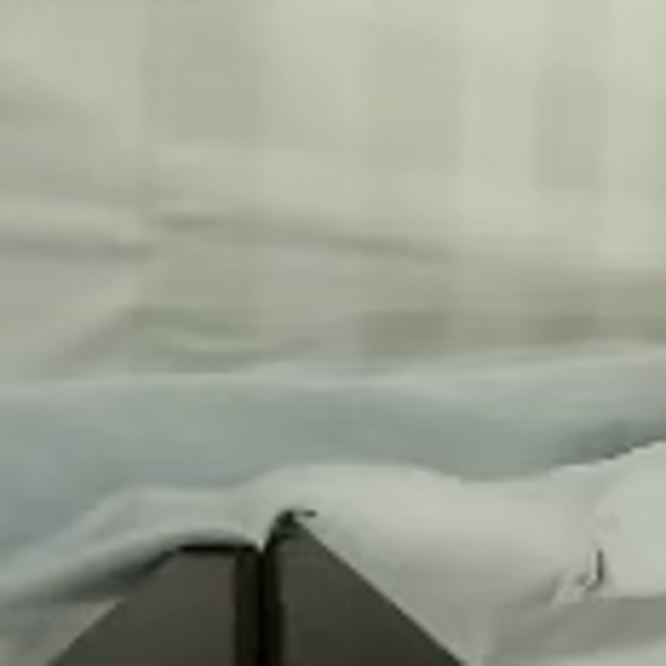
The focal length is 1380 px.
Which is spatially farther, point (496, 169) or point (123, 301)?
point (496, 169)

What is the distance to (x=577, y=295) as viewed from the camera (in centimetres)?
43.7

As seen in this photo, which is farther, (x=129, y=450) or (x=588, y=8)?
(x=588, y=8)

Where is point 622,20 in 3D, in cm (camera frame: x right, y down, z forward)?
(9.4, -10.1, 45.1)

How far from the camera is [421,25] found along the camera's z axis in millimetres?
377

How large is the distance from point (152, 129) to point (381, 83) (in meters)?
0.08

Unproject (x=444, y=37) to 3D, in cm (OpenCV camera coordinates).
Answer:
(3.1, -8.2, 38.4)

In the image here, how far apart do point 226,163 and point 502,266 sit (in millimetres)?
112

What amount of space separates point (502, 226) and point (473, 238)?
1.4cm

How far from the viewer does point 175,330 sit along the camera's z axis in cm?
31.5

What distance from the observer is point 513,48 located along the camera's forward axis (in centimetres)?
40.8

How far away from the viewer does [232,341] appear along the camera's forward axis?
0.33 metres

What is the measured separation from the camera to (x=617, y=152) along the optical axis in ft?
1.48

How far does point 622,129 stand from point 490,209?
0.250 ft

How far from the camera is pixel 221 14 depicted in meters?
0.32

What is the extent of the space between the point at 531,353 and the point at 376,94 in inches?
3.97

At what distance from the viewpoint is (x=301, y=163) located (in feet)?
1.13

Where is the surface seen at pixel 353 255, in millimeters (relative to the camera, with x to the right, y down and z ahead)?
(5, -20, 359)

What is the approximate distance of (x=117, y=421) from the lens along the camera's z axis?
303 millimetres

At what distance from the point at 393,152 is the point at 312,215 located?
36 millimetres
